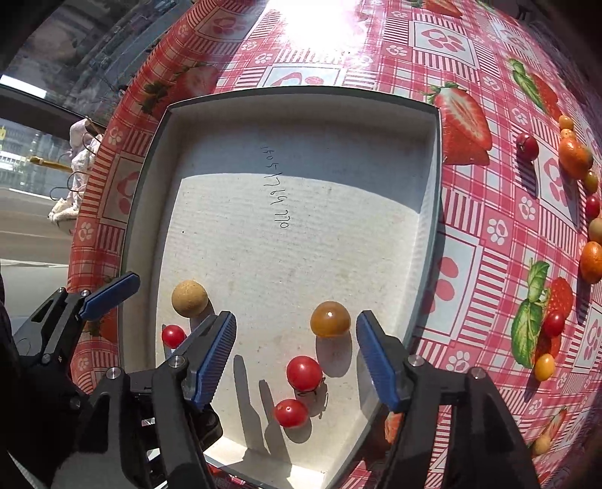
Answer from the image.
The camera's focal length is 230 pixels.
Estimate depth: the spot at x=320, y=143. 14.3 centimeters.
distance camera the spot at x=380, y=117 11.9 centimeters.
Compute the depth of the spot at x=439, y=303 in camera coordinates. 12.4 centimeters.
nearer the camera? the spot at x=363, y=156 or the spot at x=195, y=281 The spot at x=363, y=156.
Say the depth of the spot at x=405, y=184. 12.9 centimeters.
